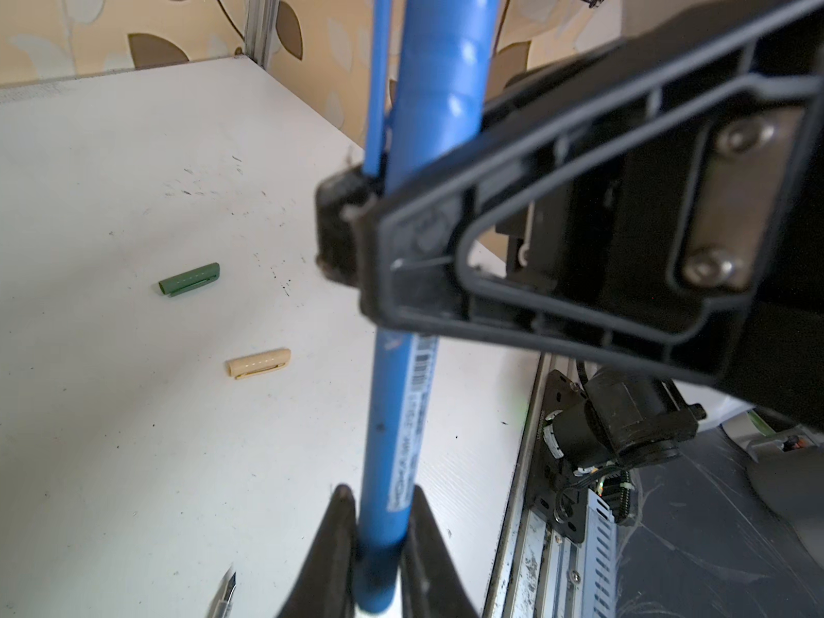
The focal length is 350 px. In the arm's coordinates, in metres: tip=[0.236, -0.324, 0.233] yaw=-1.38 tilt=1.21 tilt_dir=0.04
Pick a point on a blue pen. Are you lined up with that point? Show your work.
Blue pen: pixel (385, 428)
Spot straight below the gripper: (260, 584)
Error right in the picture ≈ -0.015 m (measured parallel to the ground, though from here the point appears right of the landing spot)
Error up in the picture ≈ 0.004 m
Picture right, in the arm's axes = (cos(yaw), sin(yaw)) = (cos(-1.38), sin(-1.38)) = (0.190, -0.982)
Picture up, in the arm's axes = (-sin(yaw), cos(yaw)) = (0.982, 0.190)
Move = error right × picture right + error up × picture up = -0.015 × (0.190, -0.982) + 0.004 × (0.982, 0.190) = (0.001, 0.015) m
Target = tip + move = (0.236, -0.324) + (0.001, 0.015) = (0.237, -0.309) m
Distance to move = √(0.001² + 0.015²) = 0.015 m
Lined up (within 0.02 m)? 0.015 < 0.02, so yes
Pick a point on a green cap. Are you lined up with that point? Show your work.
Green cap: pixel (188, 279)
Spot straight below the gripper: (260, 584)
Error right in the picture ≈ -0.119 m
Error up in the picture ≈ 0.223 m
Picture right, in the arm's axes = (cos(yaw), sin(yaw)) = (cos(-1.38), sin(-1.38)) = (0.190, -0.982)
Picture up, in the arm's axes = (-sin(yaw), cos(yaw)) = (0.982, 0.190)
Move = error right × picture right + error up × picture up = -0.119 × (0.190, -0.982) + 0.223 × (0.982, 0.190) = (0.196, 0.159) m
Target = tip + move = (0.236, -0.324) + (0.196, 0.159) = (0.432, -0.165) m
Distance to move = √(0.196² + 0.159²) = 0.252 m
Lined up (within 0.02 m)? 0.252 ≥ 0.02, so no
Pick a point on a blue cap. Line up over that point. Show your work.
Blue cap: pixel (437, 80)
Spot straight below the gripper: (260, 584)
Error right in the picture ≈ -0.026 m (measured parallel to the ground, though from here the point appears right of the landing spot)
Error up in the picture ≈ 0.027 m
Picture right, in the arm's axes = (cos(yaw), sin(yaw)) = (cos(-1.38), sin(-1.38)) = (0.190, -0.982)
Picture up, in the arm's axes = (-sin(yaw), cos(yaw)) = (0.982, 0.190)
Move = error right × picture right + error up × picture up = -0.026 × (0.190, -0.982) + 0.027 × (0.982, 0.190) = (0.022, 0.031) m
Target = tip + move = (0.236, -0.324) + (0.022, 0.031) = (0.258, -0.293) m
Distance to move = √(0.022² + 0.031²) = 0.038 m
Lined up to begin with (within 0.02 m)? 0.038 ≥ 0.02, so no
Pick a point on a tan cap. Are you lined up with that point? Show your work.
Tan cap: pixel (258, 363)
Spot straight below the gripper: (260, 584)
Error right in the picture ≈ -0.036 m
Error up in the picture ≈ 0.155 m
Picture right, in the arm's axes = (cos(yaw), sin(yaw)) = (cos(-1.38), sin(-1.38)) = (0.190, -0.982)
Picture up, in the arm's axes = (-sin(yaw), cos(yaw)) = (0.982, 0.190)
Move = error right × picture right + error up × picture up = -0.036 × (0.190, -0.982) + 0.155 × (0.982, 0.190) = (0.145, 0.065) m
Target = tip + move = (0.236, -0.324) + (0.145, 0.065) = (0.381, -0.259) m
Distance to move = √(0.145² + 0.065²) = 0.159 m
Lined up (within 0.02 m)? 0.159 ≥ 0.02, so no
